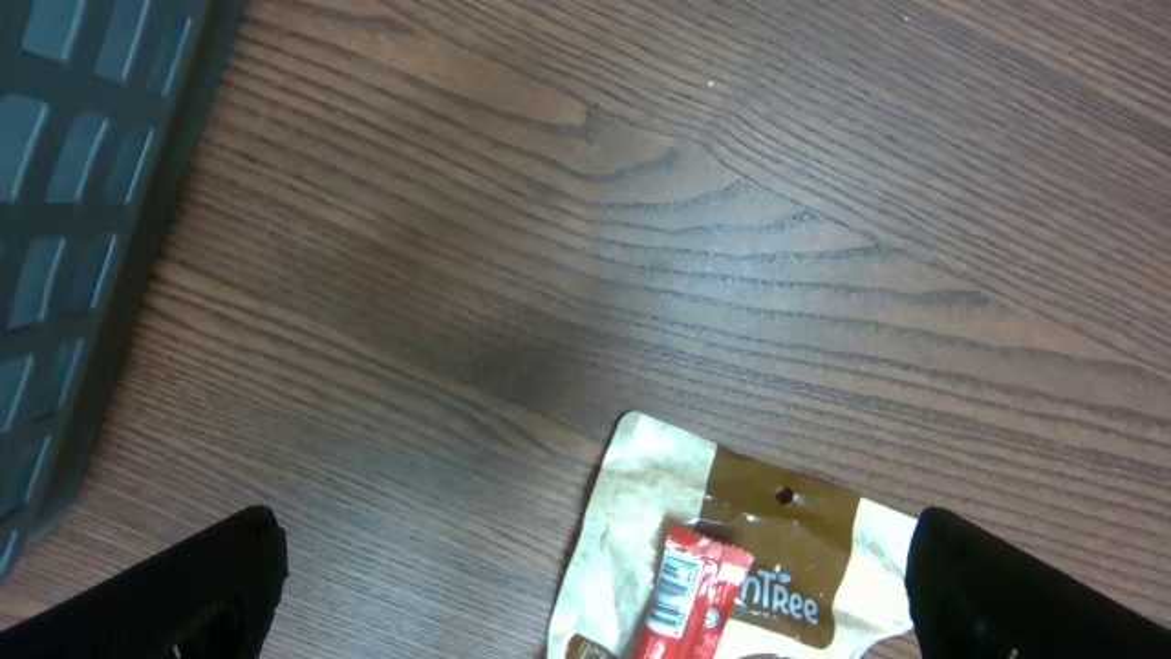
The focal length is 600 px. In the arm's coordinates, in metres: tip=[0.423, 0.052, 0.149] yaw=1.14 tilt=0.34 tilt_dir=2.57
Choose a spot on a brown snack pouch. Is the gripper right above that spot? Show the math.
Brown snack pouch: at (827, 540)
Spot straight below the gripper: (567, 366)
Gap right in the picture ≈ 0.113 m
Gap up in the picture ≈ -0.075 m
Picture right, in the arm's axes = (cos(yaw), sin(yaw)) = (cos(1.14), sin(1.14)) = (0.418, 0.909)
Picture up, in the arm's axes = (-sin(yaw), cos(yaw)) = (-0.909, 0.418)
Move = gap right × picture right + gap up × picture up = 0.113 × (0.418, 0.909) + (-0.075) × (-0.909, 0.418) = (0.115, 0.071) m
Target = tip + move = (0.423, 0.052) + (0.115, 0.071) = (0.538, 0.123) m
Distance to move = √(0.115² + 0.071²) = 0.135 m
Lined up (within 0.02 m)? 0.135 ≥ 0.02, so no
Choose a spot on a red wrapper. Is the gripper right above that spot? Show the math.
Red wrapper: at (705, 566)
Spot straight below the gripper: (567, 366)
Gap right in the picture ≈ 0.053 m
Gap up in the picture ≈ -0.072 m
Picture right, in the arm's axes = (cos(yaw), sin(yaw)) = (cos(1.14), sin(1.14)) = (0.418, 0.909)
Picture up, in the arm's axes = (-sin(yaw), cos(yaw)) = (-0.909, 0.418)
Move = gap right × picture right + gap up × picture up = 0.053 × (0.418, 0.909) + (-0.072) × (-0.909, 0.418) = (0.088, 0.018) m
Target = tip + move = (0.423, 0.052) + (0.088, 0.018) = (0.511, 0.070) m
Distance to move = √(0.088² + 0.018²) = 0.090 m
Lined up (within 0.02 m)? 0.090 ≥ 0.02, so no
